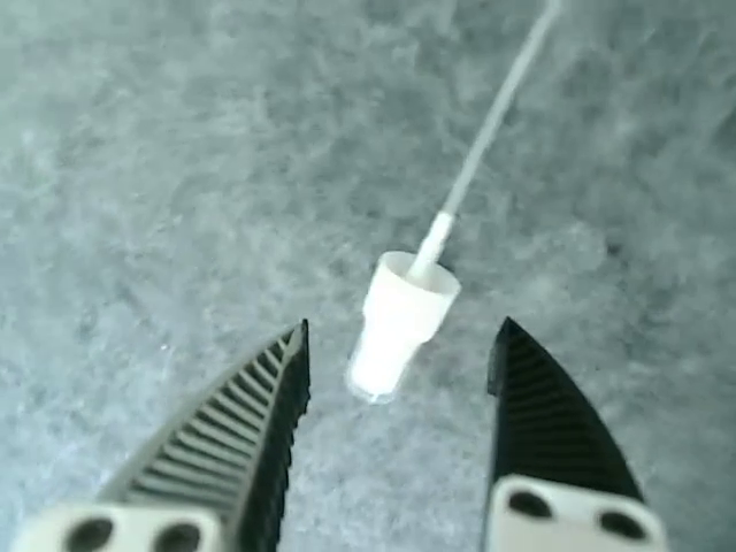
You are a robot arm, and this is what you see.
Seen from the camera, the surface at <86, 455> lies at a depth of 7 inches.
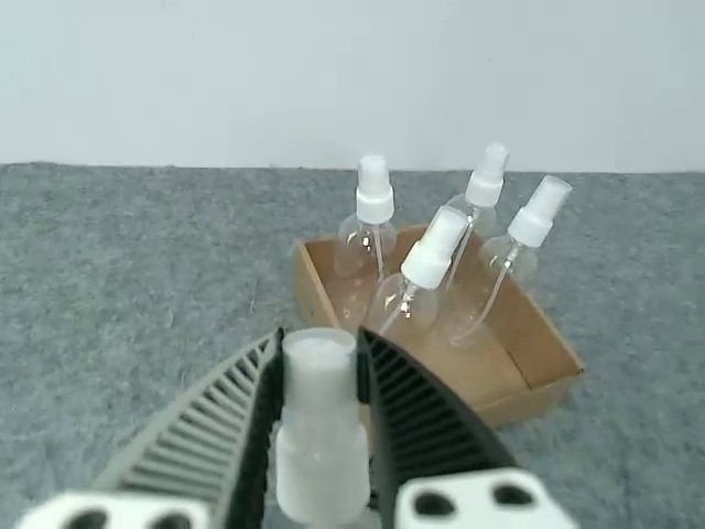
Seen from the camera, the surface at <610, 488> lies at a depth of 12 inches.
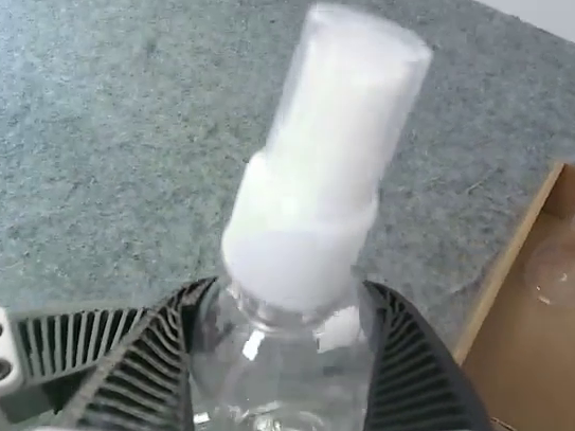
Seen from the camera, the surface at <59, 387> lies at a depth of 5 inches.
